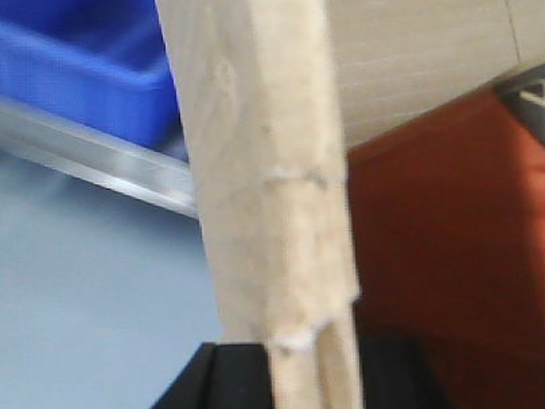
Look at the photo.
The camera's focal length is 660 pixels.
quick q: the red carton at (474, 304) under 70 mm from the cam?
No

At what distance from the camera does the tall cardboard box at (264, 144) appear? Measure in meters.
0.083 m

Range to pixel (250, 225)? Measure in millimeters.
94 mm

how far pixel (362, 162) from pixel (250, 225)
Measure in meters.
0.119 m

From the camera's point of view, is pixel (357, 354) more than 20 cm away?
No

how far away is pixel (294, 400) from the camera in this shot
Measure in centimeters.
8.0 cm

